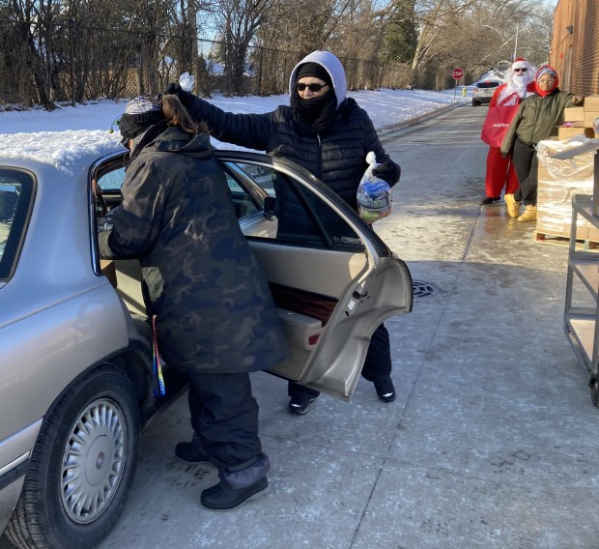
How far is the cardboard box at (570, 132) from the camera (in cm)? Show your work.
Opposite edges: (557, 135), (584, 129)
Real size: about 28.0 cm
Size in pixels = sqrt((584 - 557)^2 + (135 - 129)^2) = 28 px
Focal length: about 630 px
Depth = focal length * real size / size in pixels = 630 * 28.0 / 28 = 630.0 cm
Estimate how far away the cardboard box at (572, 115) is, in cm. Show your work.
Opposite edges: (563, 114), (584, 114)
Real size: about 20.8 cm
Size in pixels = 584 - 563 = 21 px
Depth = focal length * real size / size in pixels = 630 * 20.8 / 21 = 624.0 cm
